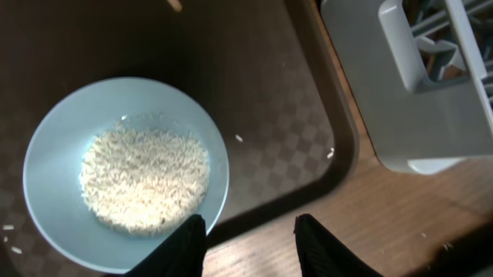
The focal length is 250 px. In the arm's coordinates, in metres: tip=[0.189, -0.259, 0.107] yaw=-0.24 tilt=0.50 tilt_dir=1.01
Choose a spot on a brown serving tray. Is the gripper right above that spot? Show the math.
Brown serving tray: at (269, 91)
Going straight down, the gripper lands at: (229, 193)
Offset right in the picture ≈ 0.038 m
Offset up in the picture ≈ 0.075 m
Picture right, in the arm's axes = (cos(yaw), sin(yaw)) = (cos(-0.24), sin(-0.24)) = (0.971, -0.238)
Picture up, in the arm's axes = (-sin(yaw), cos(yaw)) = (0.238, 0.971)
Move = offset right × picture right + offset up × picture up = 0.038 × (0.971, -0.238) + 0.075 × (0.238, 0.971) = (0.055, 0.064) m
Target = tip + move = (0.189, -0.259) + (0.055, 0.064) = (0.244, -0.195) m
Length of the move = √(0.055² + 0.064²) = 0.084 m
Lined up (within 0.02 m)? 0.084 ≥ 0.02, so no
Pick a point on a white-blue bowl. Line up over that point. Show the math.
White-blue bowl: at (53, 157)
Going straight down, the gripper lands at: (229, 193)
Offset right in the picture ≈ -0.110 m
Offset up in the picture ≈ 0.021 m
Picture right, in the arm's axes = (cos(yaw), sin(yaw)) = (cos(-0.24), sin(-0.24)) = (0.971, -0.238)
Picture up, in the arm's axes = (-sin(yaw), cos(yaw)) = (0.238, 0.971)
Move = offset right × picture right + offset up × picture up = -0.110 × (0.971, -0.238) + 0.021 × (0.238, 0.971) = (-0.102, 0.047) m
Target = tip + move = (0.189, -0.259) + (-0.102, 0.047) = (0.087, -0.212) m
Length of the move = √((-0.102)² + 0.047²) = 0.112 m
Lined up before moving (within 0.02 m)? 0.112 ≥ 0.02, so no
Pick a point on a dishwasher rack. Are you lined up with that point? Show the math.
Dishwasher rack: at (400, 100)
Going straight down, the gripper lands at: (229, 193)
Offset right in the picture ≈ 0.122 m
Offset up in the picture ≈ 0.064 m
Picture right, in the arm's axes = (cos(yaw), sin(yaw)) = (cos(-0.24), sin(-0.24)) = (0.971, -0.238)
Picture up, in the arm's axes = (-sin(yaw), cos(yaw)) = (0.238, 0.971)
Move = offset right × picture right + offset up × picture up = 0.122 × (0.971, -0.238) + 0.064 × (0.238, 0.971) = (0.134, 0.033) m
Target = tip + move = (0.189, -0.259) + (0.134, 0.033) = (0.323, -0.226) m
Length of the move = √(0.134² + 0.033²) = 0.138 m
Lined up (within 0.02 m)? 0.138 ≥ 0.02, so no
